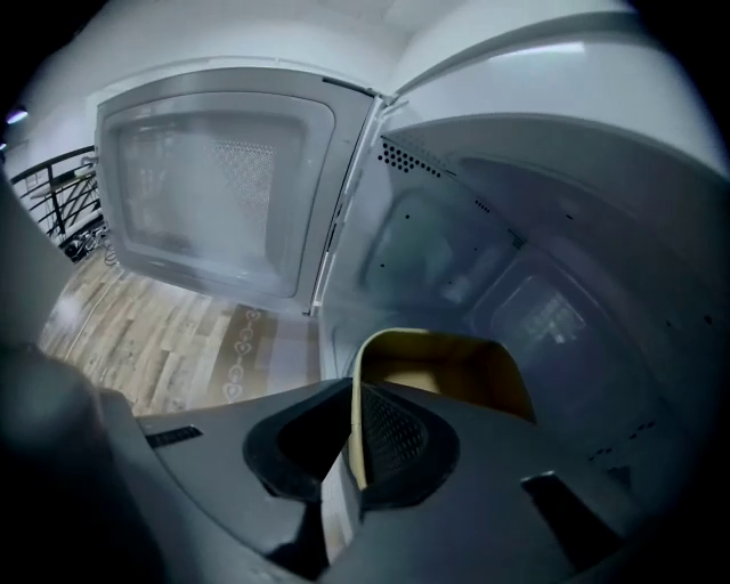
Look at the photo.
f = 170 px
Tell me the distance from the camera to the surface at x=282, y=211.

14.3 cm.

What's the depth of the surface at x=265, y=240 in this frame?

16.1 cm.

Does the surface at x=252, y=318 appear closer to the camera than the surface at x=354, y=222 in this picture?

Nope.

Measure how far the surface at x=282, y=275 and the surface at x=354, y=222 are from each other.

10.1 cm.

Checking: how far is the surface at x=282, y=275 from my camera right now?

18.5 cm.

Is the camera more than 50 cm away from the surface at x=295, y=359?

Nope.

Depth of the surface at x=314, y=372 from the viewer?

19.1 cm.

